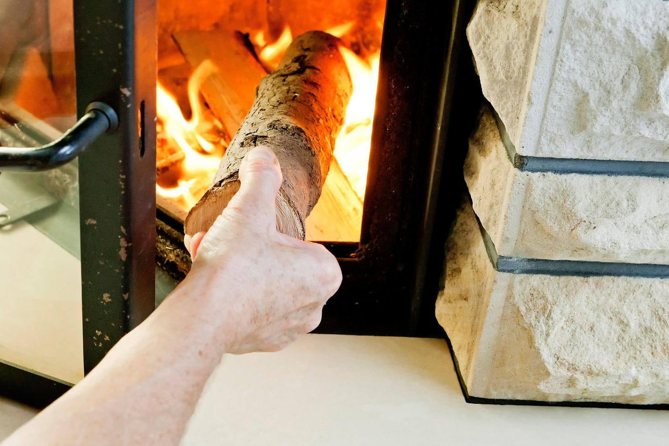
What width must the gripper clear to close on the burning log at (287, 132)? (Unit: cm) Format: JSON -> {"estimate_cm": 9.5}
I'd like the distance from the camera to the burning log at (287, 132). (Unit: cm) Format: JSON -> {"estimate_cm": 109.2}
